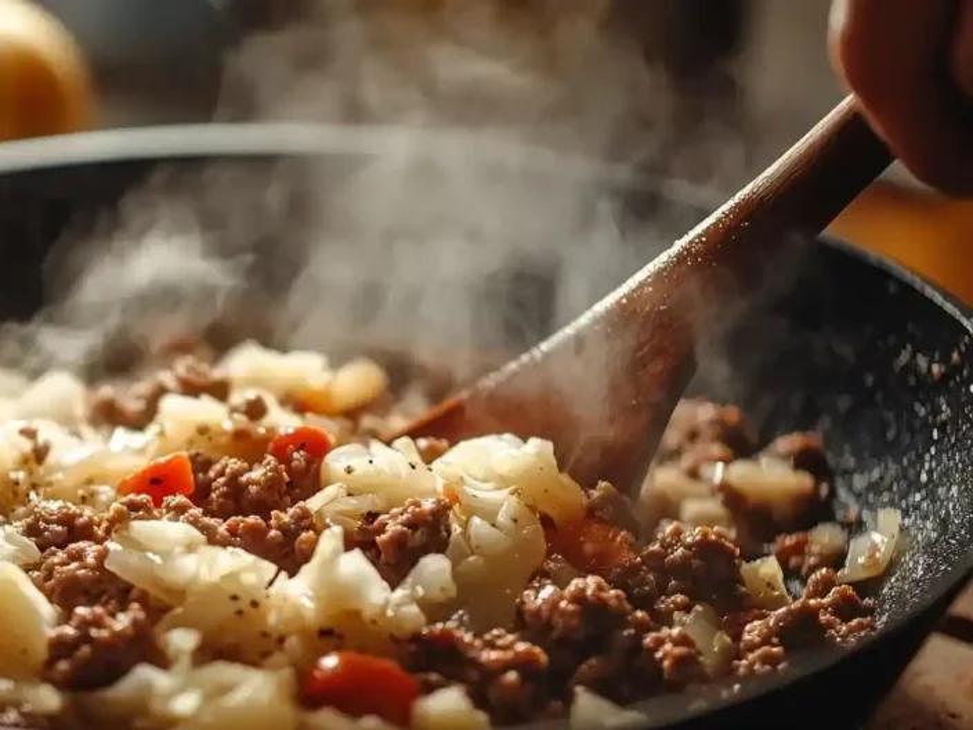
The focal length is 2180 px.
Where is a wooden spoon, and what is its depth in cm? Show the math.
Pixel: (664, 318)
Endpoints: (447, 437), (871, 132)
Size in the image = sqrt((871 - 447)^2 + (437 - 132)^2) = 522 px
True size: about 12.1 cm
Distance from the camera = focal length * true size / size in the image = 2180 * 12.1 / 522 = 50.5 cm
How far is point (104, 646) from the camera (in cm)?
40.5
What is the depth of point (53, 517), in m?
0.463
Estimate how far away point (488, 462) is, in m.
0.484
